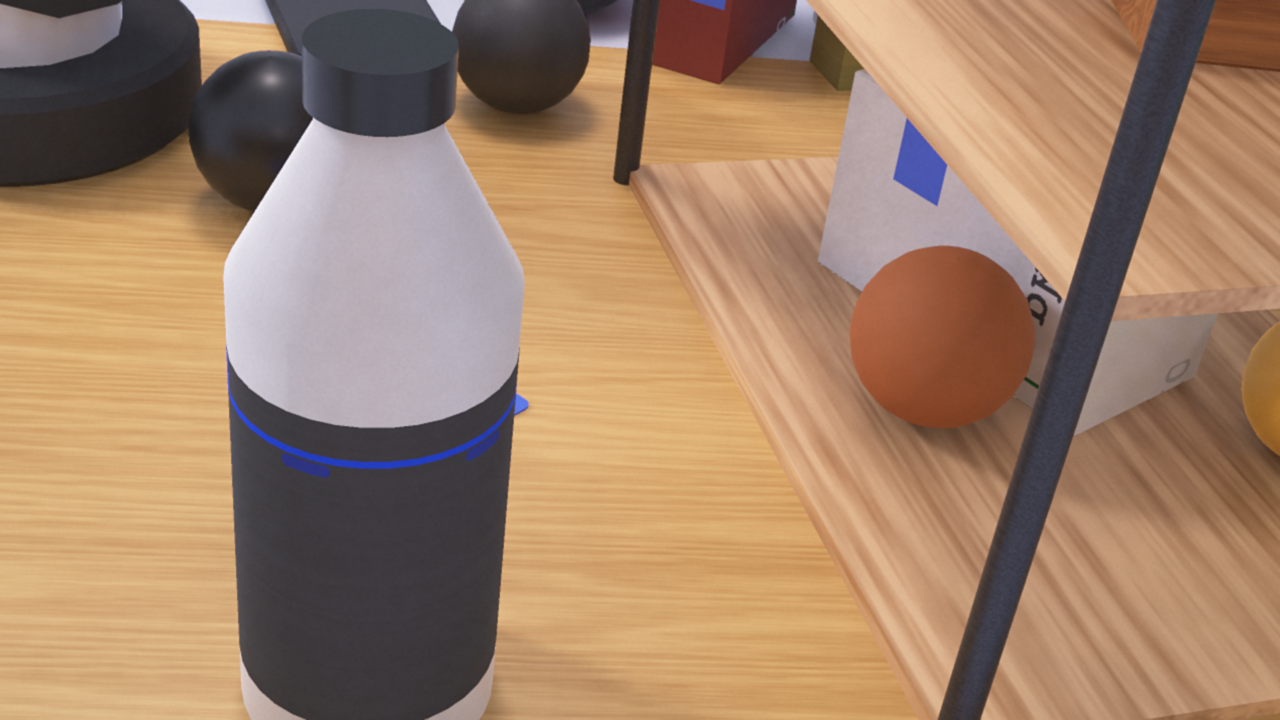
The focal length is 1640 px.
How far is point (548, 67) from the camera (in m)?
0.649
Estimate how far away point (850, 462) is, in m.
0.502
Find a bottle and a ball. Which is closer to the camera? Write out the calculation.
Bottle: at (371, 394), depth ~ 32.8 cm
Ball: at (248, 124), depth ~ 55.6 cm
Depths: 32.8 < 55.6
Closer: bottle
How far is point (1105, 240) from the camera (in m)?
0.321
